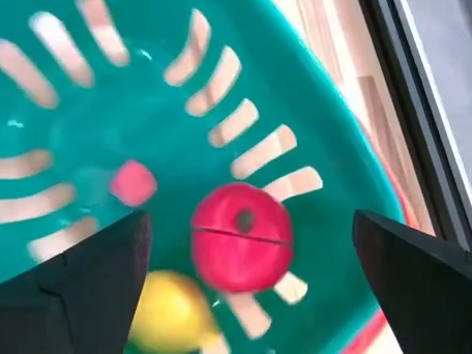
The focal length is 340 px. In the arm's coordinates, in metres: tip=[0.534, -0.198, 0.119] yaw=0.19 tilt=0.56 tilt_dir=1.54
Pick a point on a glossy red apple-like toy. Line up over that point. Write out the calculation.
Glossy red apple-like toy: at (242, 224)
Going straight down, the gripper lands at: (234, 224)
Gap right in the picture ≈ 0.004 m
Gap up in the picture ≈ 0.001 m
Picture right, in the arm's axes = (cos(yaw), sin(yaw)) = (cos(0.19), sin(0.19)) = (0.982, 0.189)
Picture up, in the arm's axes = (-sin(yaw), cos(yaw)) = (-0.189, 0.982)
Move = gap right · picture right + gap up · picture up = 0.004 · (0.982, 0.189) + 0.001 · (-0.189, 0.982) = (0.004, 0.002) m
Target = tip + move = (0.534, -0.198) + (0.004, 0.002) = (0.538, -0.196) m
Distance to move = √(0.004² + 0.002²) = 0.004 m
Already lined up (within 0.02 m)? 0.004 < 0.02, so yes
